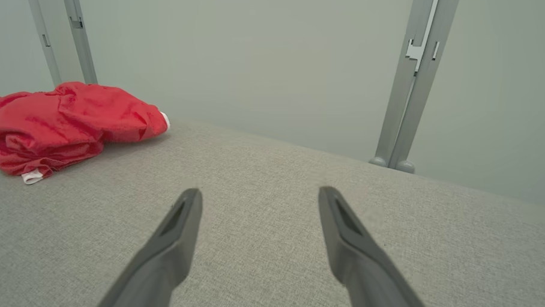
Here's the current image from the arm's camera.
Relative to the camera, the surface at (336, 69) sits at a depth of 63cm.
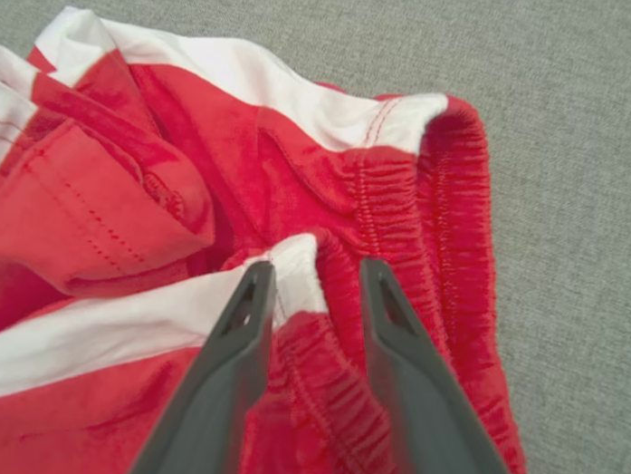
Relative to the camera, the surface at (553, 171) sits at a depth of 14cm.
